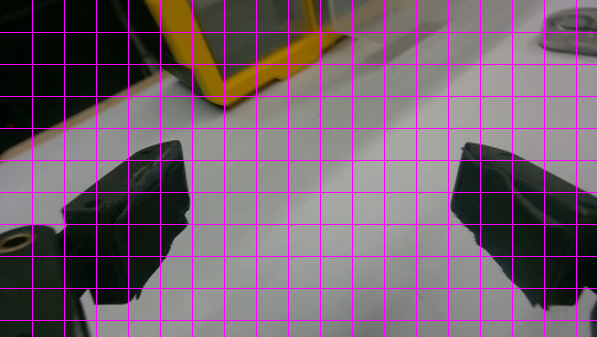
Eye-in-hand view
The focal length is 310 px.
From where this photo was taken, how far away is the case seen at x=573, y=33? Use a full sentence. The case seen at x=573, y=33 lies at roughly 0.237 m from the camera.
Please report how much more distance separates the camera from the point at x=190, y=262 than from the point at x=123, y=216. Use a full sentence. Relative to the camera, the point at x=190, y=262 is deeper than the point at x=123, y=216 by 0.109 m.
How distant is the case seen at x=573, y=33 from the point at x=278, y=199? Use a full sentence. From the point at x=278, y=199 to the case seen at x=573, y=33 it is 0.262 m.
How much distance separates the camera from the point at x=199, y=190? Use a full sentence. The image puts the point at x=199, y=190 at a depth of 0.220 m.
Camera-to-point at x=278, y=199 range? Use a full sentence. The distance from the camera to the point at x=278, y=199 is 0.200 m.
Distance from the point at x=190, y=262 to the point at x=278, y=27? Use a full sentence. From the point at x=278, y=27 to the point at x=190, y=262 it is 0.229 m.
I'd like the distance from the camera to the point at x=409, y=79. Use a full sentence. From the viewpoint of this photo, the point at x=409, y=79 is 0.270 m away.
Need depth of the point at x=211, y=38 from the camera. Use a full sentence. In this image, the depth of the point at x=211, y=38 is roughly 0.262 m.
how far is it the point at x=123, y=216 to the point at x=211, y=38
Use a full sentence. The point at x=211, y=38 lies at a distance from the point at x=123, y=216 of about 0.233 m.
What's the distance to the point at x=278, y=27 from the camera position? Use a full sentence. The camera is separated from the point at x=278, y=27 by 0.294 m.
